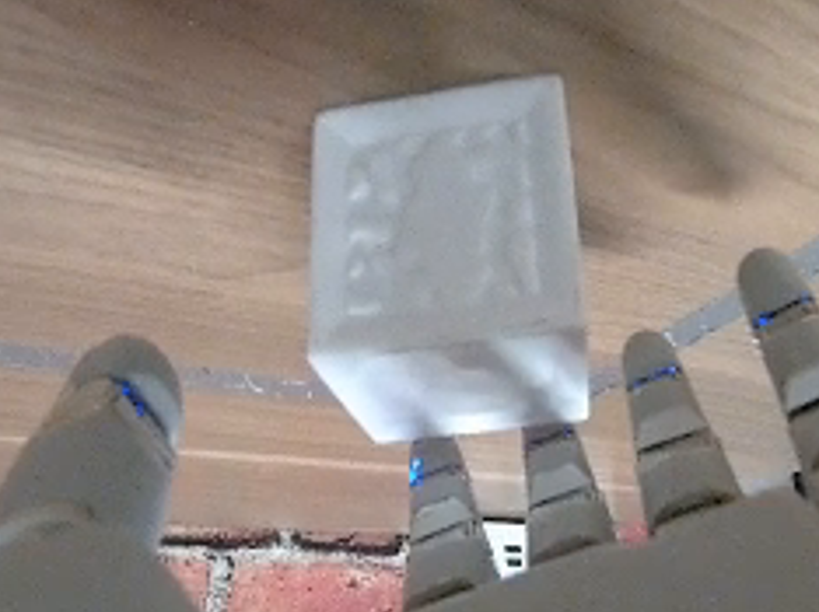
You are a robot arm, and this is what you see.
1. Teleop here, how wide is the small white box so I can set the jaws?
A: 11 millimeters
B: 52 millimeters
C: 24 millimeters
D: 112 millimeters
B: 52 millimeters
